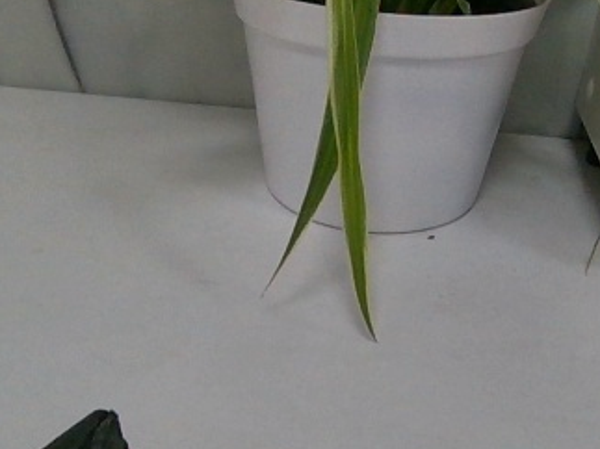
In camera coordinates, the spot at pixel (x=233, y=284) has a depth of 39.2 cm.
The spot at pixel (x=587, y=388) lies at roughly 32.3 cm from the camera.
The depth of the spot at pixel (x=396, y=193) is 41.9 cm.
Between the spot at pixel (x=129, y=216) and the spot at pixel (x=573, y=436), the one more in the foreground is the spot at pixel (x=573, y=436).
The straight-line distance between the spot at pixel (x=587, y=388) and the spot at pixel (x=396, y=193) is 15.3 cm.
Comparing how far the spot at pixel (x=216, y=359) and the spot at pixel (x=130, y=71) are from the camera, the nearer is the spot at pixel (x=216, y=359).
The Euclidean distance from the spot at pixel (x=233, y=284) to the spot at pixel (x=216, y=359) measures 6.3 cm.
